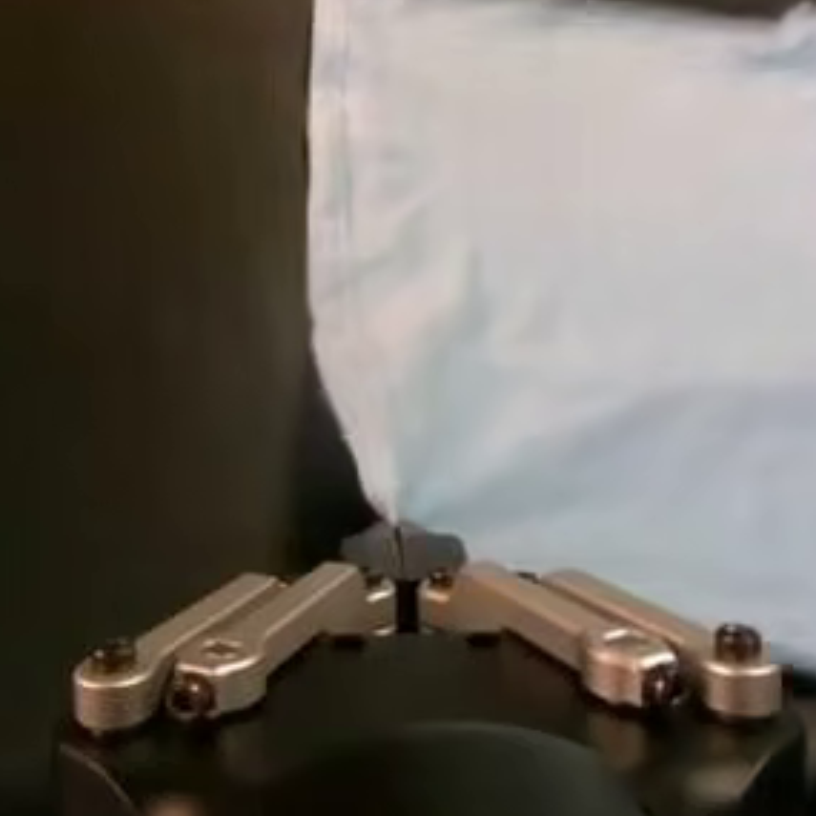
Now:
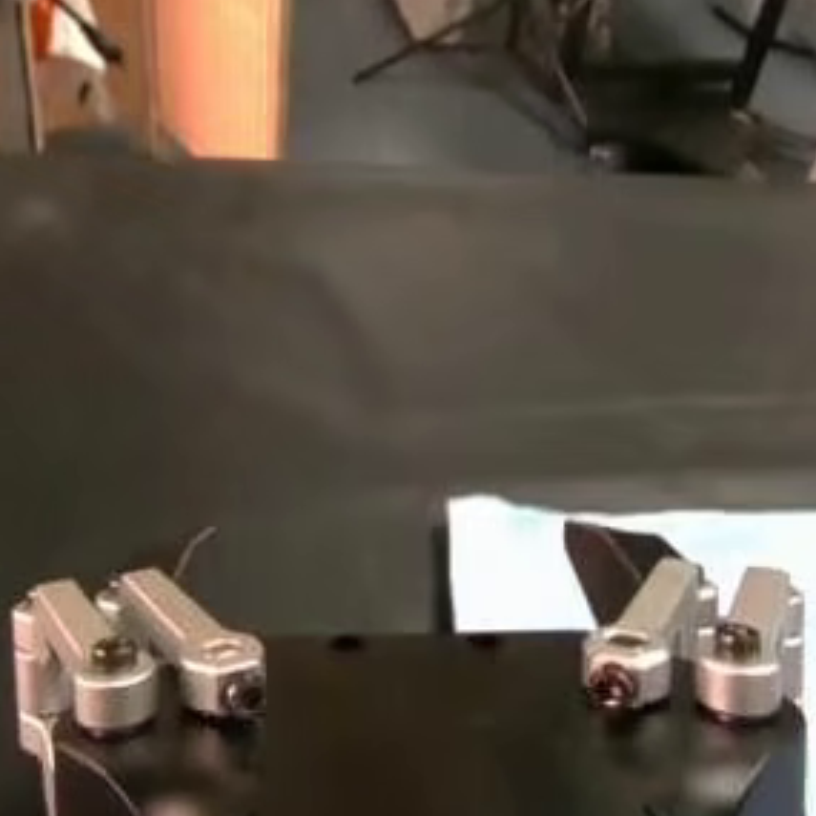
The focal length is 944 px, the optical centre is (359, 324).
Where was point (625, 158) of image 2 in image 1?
hidden
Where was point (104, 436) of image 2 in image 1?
out of view
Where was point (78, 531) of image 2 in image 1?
[6, 25]
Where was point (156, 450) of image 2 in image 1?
[58, 1]
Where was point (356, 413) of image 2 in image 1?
[188, 1]
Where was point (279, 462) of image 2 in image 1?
[133, 13]
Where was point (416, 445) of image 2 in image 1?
[222, 16]
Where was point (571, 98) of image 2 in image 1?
hidden
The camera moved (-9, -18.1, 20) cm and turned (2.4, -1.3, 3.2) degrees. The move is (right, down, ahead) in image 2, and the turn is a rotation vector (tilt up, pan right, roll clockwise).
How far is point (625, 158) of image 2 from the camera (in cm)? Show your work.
Match in image 1: hidden, so can't triangulate
Depth: about 208.6 cm
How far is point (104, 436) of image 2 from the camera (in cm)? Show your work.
Match in image 1: out of view, so can't triangulate
Depth: about 30.6 cm
